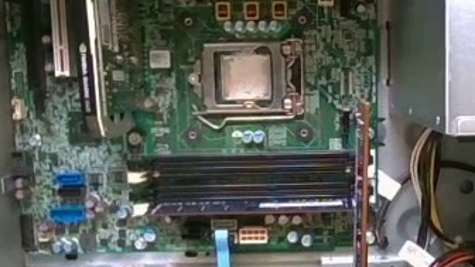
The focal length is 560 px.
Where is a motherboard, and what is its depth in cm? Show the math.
Position in the image: (194, 50)
Edges: (11, 61), (377, 53)
Apparent size = √((377 − 11)² + (61 − 53)²) = 366 px
Actual size ≈ 24.4 cm
Distance = focal length × actual size ÷ apparent size = 560 × 24.4 ÷ 366 = 37.3 cm
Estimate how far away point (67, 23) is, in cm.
35.3
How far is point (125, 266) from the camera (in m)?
0.396
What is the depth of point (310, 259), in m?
0.402
